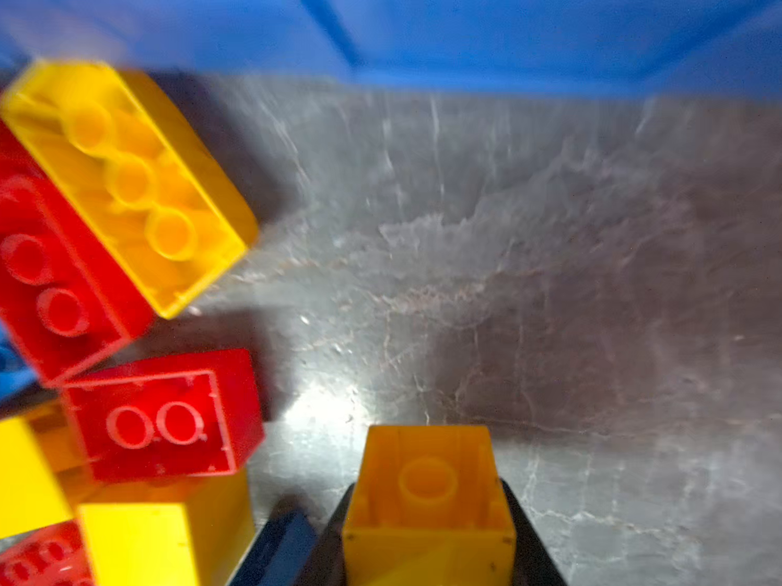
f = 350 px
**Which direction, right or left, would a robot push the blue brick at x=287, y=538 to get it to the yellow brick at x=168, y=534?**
left

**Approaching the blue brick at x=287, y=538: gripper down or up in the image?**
down

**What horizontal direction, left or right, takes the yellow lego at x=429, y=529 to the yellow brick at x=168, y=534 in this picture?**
left

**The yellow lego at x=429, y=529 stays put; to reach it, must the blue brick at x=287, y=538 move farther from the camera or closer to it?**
closer

